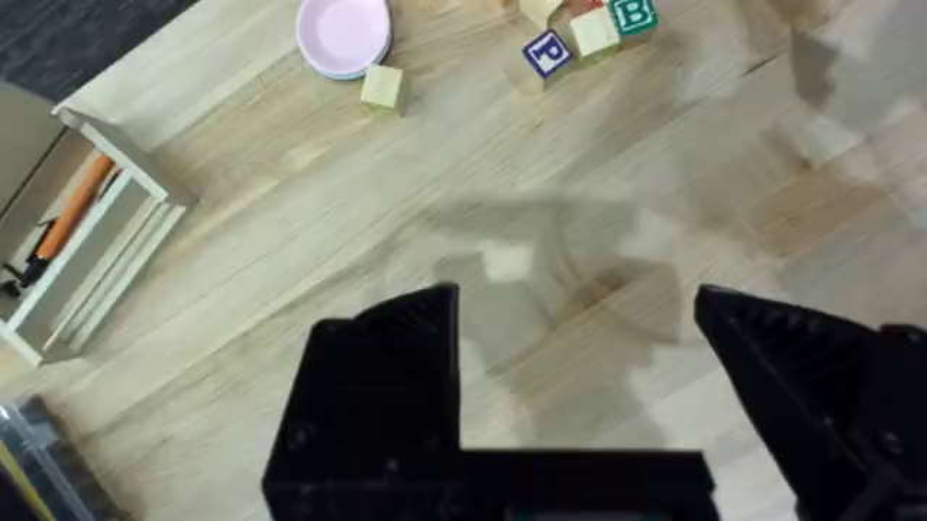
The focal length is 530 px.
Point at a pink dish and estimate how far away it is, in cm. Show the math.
Location: (342, 26)
Edges: (297, 39), (388, 39)
Span in the image = 388 - 297 = 91 px
Real span ~ 7.9 cm
Distance = focal length * real span / span in the image = 530 * 7.9 / 91 = 46.0 cm
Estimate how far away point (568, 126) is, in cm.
43.1
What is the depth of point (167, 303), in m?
0.47
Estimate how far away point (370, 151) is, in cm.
45.2
